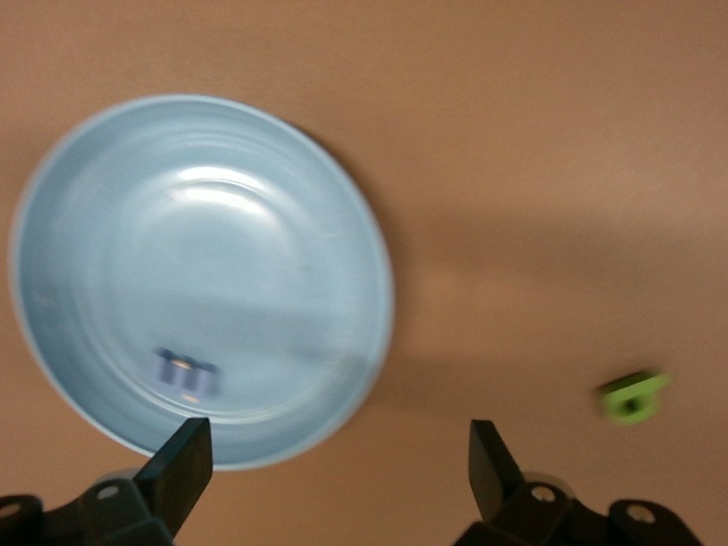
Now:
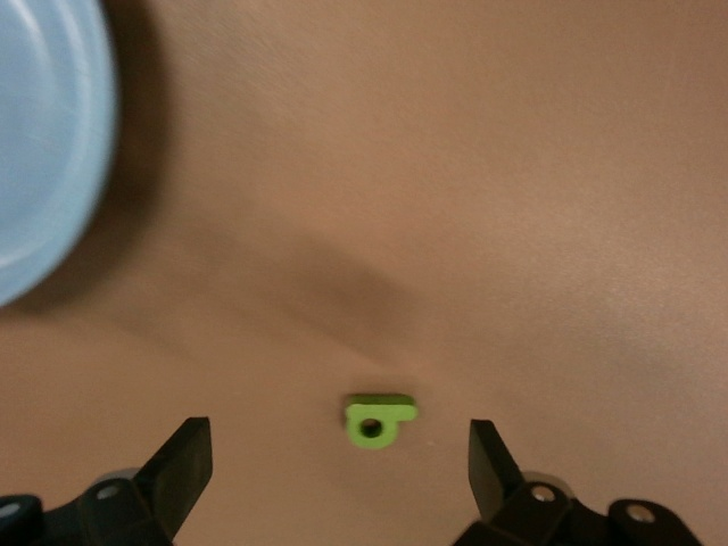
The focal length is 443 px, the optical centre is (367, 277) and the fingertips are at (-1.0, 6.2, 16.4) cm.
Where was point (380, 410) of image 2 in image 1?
[633, 389]
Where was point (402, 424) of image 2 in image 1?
[658, 393]
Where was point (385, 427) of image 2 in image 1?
[643, 401]
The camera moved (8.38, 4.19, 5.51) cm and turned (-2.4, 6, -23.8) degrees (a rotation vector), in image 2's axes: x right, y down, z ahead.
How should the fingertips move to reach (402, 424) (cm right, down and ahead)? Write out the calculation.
Same point in image 1: (658, 393)
Lens distortion: small
Without the rotation = (658, 393) rotated by (2.4, -6, 23.8) degrees = (532, 459)
Disparity in x = 532 - 402 = 130 px
Pixels from centre = 532 - 367 = 165 px
Depth = (focal length * move right - pixels from centre * move ahead) / disparity = (443 * 8.38 - 165 * 5.51) / 130 = (3712.34 - 909.15) / 130 = 2803.19 / 130 = 21.6 cm
Right of the camera = (x - centre x) * depth / focal length = (402 - 367) * 21.6 / 443 = 1.7 cm
Down from the camera = (y - centre y) * depth / focal length = (424 - 277) * 21.6 / 443 = 7.2 cm
Offset = (right, down, depth) - fingertips = (1.7, 7.2, 21.6) - (-1.0, 6.2, 16.4) = (2.7, 1.0, 5.2) cm
Between the fingers? no
